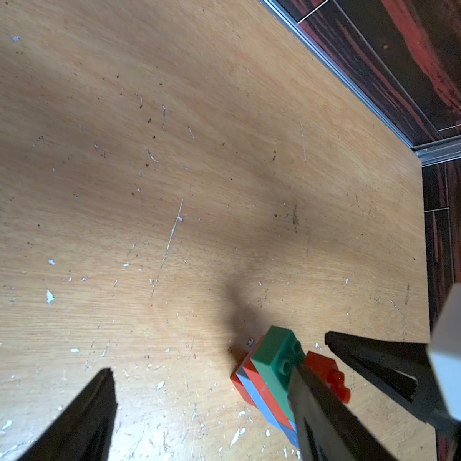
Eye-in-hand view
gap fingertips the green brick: 11.4 cm.
